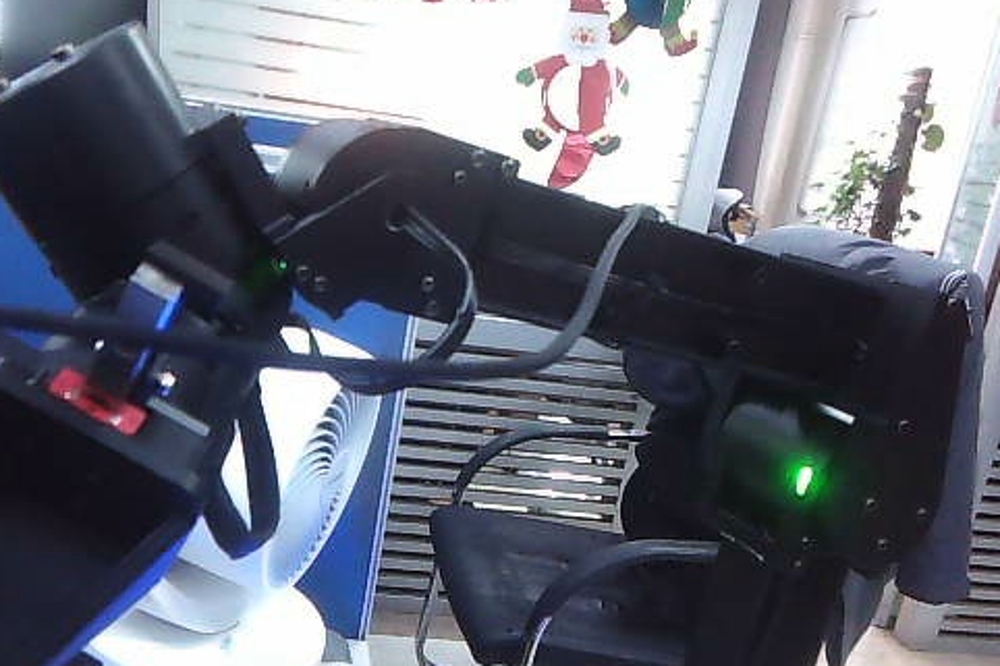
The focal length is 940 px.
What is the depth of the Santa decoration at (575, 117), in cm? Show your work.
Real size: about 32.1 cm
Edges: (565, 20), (581, 175)
Apparent size = sqrt((581 - 565)^2 + (175 - 20)^2) = 156 px
Depth = focal length * real size / apparent size = 940 * 32.1 / 156 = 193.4 cm
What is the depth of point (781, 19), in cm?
333.5
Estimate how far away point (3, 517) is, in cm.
20.4
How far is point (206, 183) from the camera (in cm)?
28.1
